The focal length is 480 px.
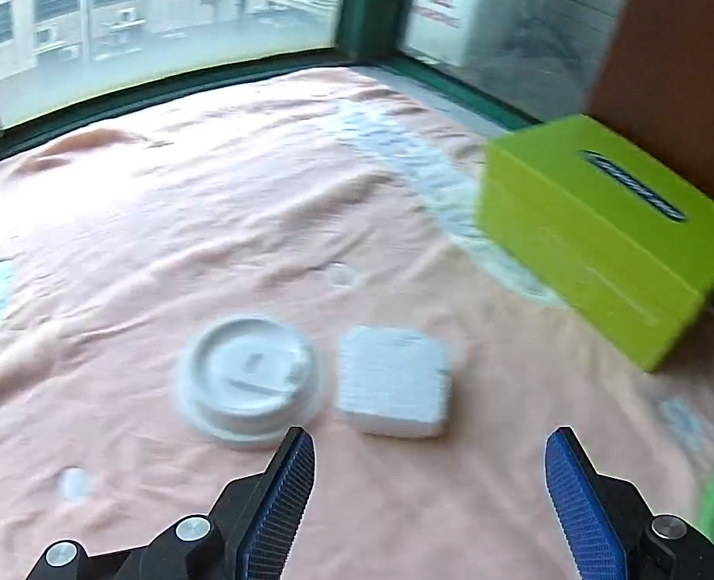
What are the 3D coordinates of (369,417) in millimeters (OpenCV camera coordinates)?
(6, 67, 245)

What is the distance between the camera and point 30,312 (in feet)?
0.98

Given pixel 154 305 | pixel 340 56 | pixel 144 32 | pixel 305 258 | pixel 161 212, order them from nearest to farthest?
pixel 154 305 < pixel 305 258 < pixel 161 212 < pixel 144 32 < pixel 340 56

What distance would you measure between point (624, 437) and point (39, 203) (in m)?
0.55

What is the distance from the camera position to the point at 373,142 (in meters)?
0.53

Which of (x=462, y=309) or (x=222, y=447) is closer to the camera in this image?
(x=222, y=447)

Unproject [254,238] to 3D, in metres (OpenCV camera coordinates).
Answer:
(-0.082, -0.041, 0.375)

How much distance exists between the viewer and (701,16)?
0.28m

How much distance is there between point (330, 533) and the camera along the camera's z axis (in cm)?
21.5

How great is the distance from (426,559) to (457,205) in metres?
0.33

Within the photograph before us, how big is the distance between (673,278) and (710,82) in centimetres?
20.8

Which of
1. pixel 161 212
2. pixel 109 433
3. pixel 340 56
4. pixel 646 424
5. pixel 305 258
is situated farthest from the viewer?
pixel 340 56

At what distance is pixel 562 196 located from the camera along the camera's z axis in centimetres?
31.7

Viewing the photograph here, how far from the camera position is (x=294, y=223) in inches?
15.51

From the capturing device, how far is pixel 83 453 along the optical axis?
23.1 cm

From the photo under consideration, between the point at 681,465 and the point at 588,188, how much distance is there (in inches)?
8.33

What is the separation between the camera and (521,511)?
0.743 feet

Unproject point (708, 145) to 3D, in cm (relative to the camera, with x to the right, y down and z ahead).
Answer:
(30.7, -13.6, 32.5)

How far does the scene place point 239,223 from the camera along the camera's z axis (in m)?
0.39

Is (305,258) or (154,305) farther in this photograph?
(305,258)

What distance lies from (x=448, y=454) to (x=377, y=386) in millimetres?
56

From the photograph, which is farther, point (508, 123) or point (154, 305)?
point (508, 123)

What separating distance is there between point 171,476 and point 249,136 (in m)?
0.39
